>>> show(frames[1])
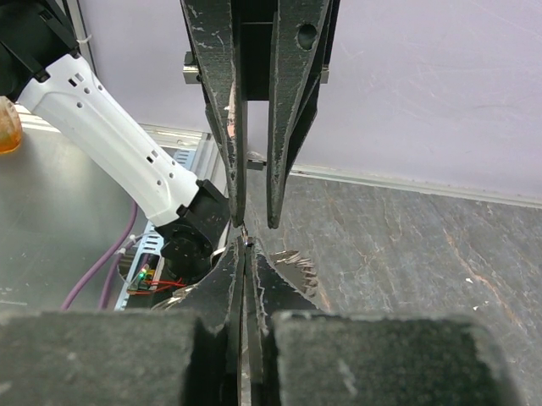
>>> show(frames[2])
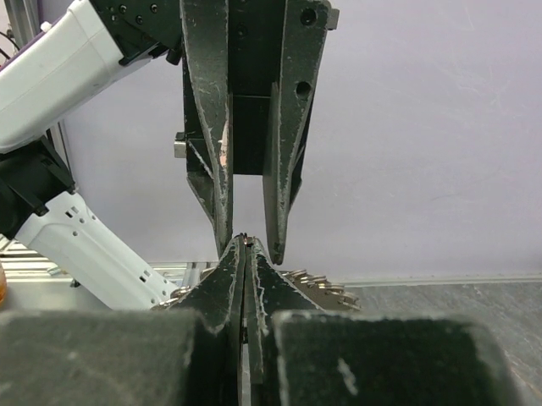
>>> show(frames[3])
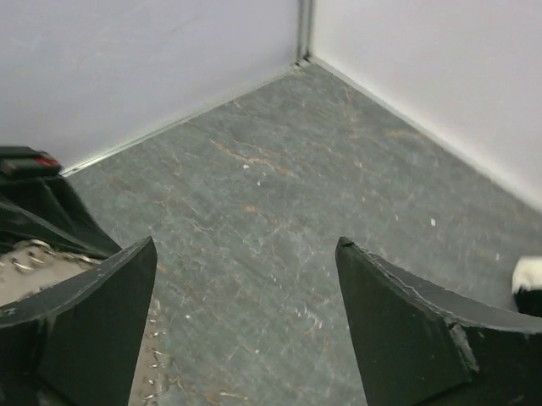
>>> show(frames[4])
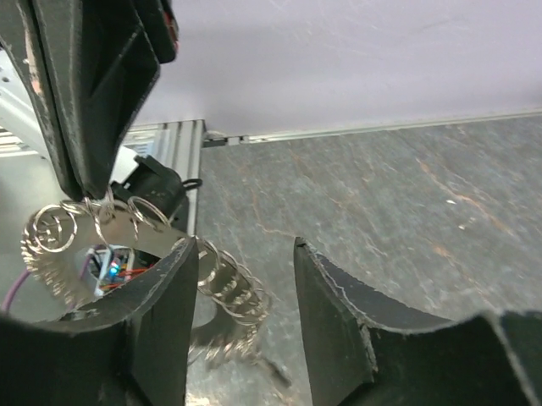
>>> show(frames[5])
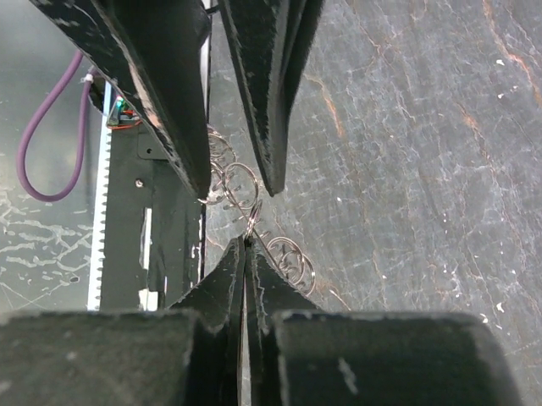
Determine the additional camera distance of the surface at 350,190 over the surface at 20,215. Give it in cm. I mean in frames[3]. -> Around 41.1cm.
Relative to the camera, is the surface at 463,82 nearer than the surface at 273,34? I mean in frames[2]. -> No.
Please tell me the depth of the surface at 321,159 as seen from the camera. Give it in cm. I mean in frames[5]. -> Around 45.5cm.
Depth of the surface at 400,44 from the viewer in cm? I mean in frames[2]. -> Around 59.7cm.
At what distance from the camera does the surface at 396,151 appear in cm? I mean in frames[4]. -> Around 63.5cm.
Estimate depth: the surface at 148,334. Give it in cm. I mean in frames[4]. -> Around 7.5cm.
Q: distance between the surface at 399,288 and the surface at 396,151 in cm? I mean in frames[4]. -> Around 26.3cm.
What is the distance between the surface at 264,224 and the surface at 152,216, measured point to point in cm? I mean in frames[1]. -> Around 22.9cm.
